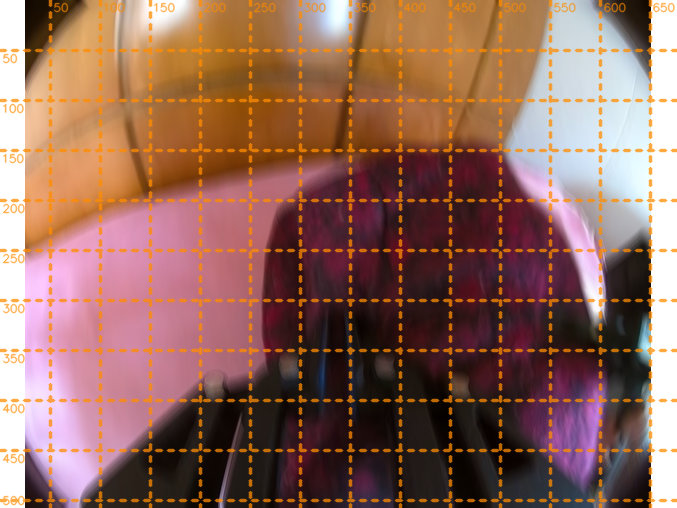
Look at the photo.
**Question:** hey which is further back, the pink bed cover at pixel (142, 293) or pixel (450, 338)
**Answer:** pink bed cover at pixel (142, 293)

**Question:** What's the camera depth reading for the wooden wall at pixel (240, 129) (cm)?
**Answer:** 31.2

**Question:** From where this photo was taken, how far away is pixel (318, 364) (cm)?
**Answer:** 8.4

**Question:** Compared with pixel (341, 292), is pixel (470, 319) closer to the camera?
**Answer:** Yes

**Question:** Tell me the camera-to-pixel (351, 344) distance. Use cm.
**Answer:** 9.4

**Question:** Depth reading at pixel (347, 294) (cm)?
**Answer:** 12.4

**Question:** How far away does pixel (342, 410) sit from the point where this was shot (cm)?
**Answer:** 9.3

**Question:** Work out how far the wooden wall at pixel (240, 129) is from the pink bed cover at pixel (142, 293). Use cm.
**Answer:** 27.5

